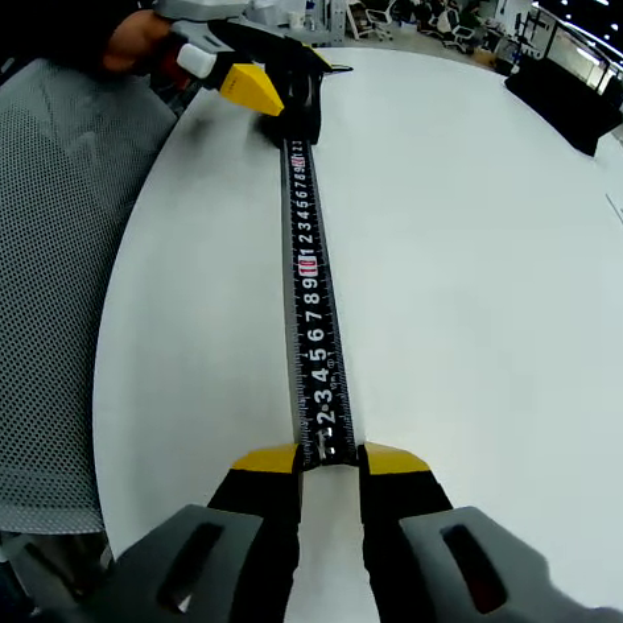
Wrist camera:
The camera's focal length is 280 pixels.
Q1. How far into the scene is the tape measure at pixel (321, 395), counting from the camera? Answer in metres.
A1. 0.120 m.

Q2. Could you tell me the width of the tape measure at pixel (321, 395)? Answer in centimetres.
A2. 2.4 cm.

